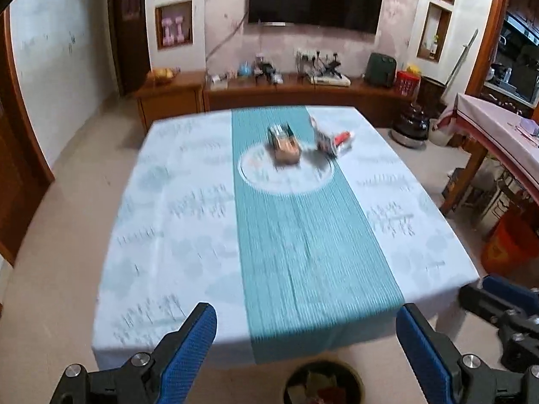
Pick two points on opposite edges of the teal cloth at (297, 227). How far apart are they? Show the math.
True span ≈ 22.3 cm
Endpoints: (238, 237), (365, 217)
Span in pixels = √((365 - 238)² + (237 - 217)²) = 129 px
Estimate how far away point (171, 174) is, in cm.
49.5
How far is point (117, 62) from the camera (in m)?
2.127
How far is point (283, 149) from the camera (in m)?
0.519
